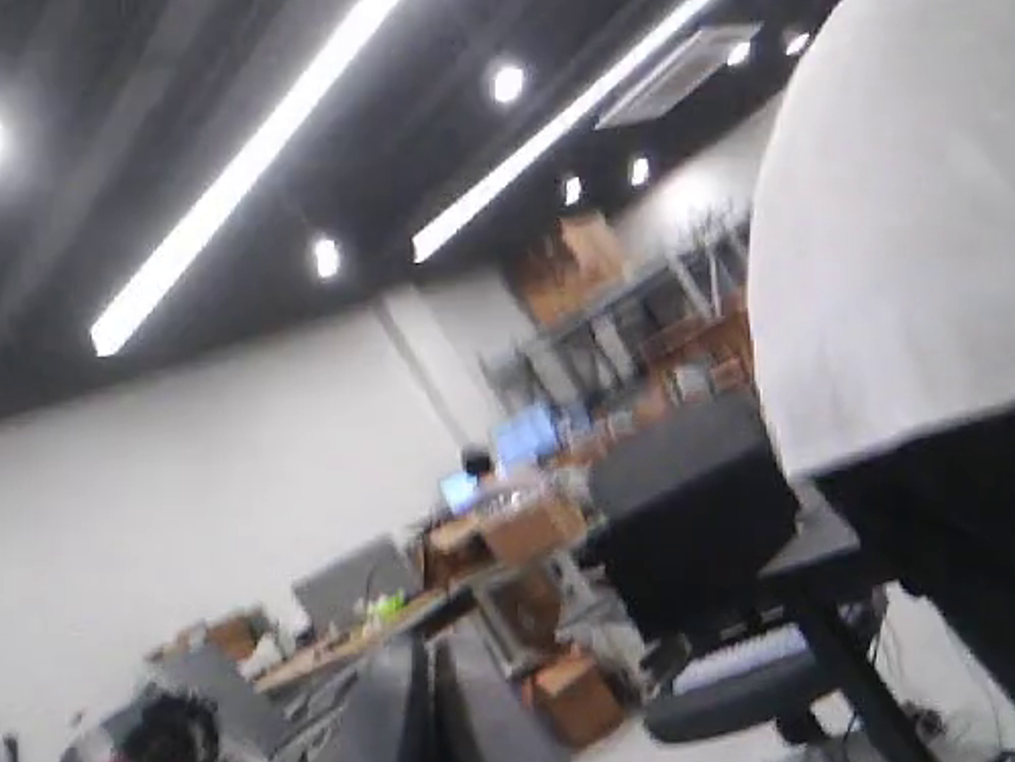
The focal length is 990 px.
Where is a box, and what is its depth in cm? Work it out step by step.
Pixel: (549, 522)
Edge pixels: (489, 546), (579, 509)
Size in the image = sqrt((579 - 489)^2 + (546 - 509)^2) = 97 px
Actual size: about 35.7 cm
Depth = focal length * actual size / size in the image = 990 * 35.7 / 97 = 364.4 cm
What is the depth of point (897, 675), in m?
2.74
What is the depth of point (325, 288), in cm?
587.6
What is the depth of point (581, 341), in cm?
630.3
